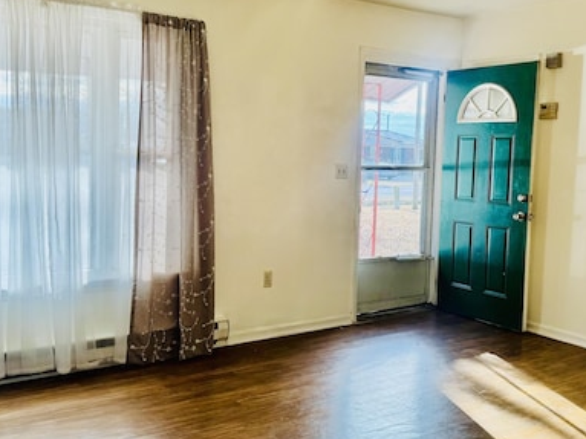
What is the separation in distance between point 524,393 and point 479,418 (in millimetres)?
484

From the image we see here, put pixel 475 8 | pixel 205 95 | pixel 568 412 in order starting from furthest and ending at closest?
pixel 475 8, pixel 205 95, pixel 568 412

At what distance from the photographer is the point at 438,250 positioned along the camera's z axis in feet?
17.4

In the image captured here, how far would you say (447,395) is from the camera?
346 centimetres

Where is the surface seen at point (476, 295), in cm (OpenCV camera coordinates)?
(150, 62, 497)

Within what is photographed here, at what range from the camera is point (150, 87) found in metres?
3.81

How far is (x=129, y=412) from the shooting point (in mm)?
3269

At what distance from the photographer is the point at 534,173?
4592mm

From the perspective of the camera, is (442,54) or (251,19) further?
(442,54)

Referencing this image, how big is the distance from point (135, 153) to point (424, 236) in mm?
2712

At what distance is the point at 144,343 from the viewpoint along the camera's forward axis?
3.97 m

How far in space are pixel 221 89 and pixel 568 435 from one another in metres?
2.91

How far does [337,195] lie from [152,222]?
4.84ft

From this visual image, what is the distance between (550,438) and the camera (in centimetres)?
295

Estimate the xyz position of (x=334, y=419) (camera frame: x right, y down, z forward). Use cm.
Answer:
(22, 102, 317)

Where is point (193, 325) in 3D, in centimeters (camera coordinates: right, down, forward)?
(-64, 68, 408)

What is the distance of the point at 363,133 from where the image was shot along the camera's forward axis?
15.9ft

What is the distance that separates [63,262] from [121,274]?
352 millimetres

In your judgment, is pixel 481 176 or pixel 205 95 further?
pixel 481 176

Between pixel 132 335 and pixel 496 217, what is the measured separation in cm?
282

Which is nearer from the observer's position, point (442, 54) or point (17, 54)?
point (17, 54)

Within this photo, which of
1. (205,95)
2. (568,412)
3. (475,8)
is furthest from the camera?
(475,8)

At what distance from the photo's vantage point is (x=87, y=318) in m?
3.85
